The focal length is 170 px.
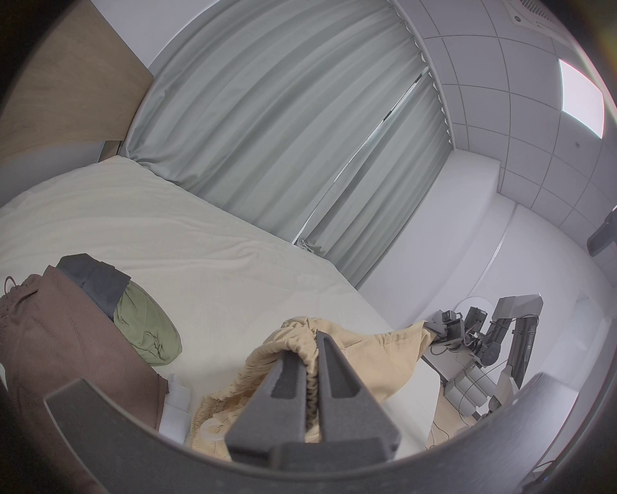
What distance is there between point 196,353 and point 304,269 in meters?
0.845

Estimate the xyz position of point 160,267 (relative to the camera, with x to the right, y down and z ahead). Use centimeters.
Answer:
(-36.5, 4.9, 32.4)

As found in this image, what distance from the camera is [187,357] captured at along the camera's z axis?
218 millimetres

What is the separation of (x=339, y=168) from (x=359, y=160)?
0.216 meters

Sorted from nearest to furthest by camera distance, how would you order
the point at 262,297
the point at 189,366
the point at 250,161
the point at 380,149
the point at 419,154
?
the point at 189,366, the point at 262,297, the point at 250,161, the point at 380,149, the point at 419,154

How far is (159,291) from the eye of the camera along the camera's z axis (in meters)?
0.275

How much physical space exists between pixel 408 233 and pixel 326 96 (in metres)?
1.931

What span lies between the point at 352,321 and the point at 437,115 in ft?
8.355

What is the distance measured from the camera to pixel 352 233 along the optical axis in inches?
69.68

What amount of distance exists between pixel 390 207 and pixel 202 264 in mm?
1914

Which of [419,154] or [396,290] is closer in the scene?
[419,154]

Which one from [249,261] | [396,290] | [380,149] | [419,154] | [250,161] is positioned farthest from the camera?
[396,290]

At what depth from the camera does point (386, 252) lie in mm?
2211

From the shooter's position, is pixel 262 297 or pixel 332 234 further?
pixel 332 234

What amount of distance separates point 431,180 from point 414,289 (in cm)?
153.8

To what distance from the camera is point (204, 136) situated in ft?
2.485

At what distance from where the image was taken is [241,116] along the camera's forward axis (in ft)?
2.575

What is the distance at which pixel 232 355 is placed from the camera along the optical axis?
0.932 ft

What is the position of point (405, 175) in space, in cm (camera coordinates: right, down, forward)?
(110.1, -82.1, 165.0)

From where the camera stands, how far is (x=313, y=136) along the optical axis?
3.450ft

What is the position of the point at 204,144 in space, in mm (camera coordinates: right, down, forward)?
(-607, -602, 778)

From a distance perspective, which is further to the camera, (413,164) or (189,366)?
(413,164)

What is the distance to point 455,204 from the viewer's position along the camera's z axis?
1.820m
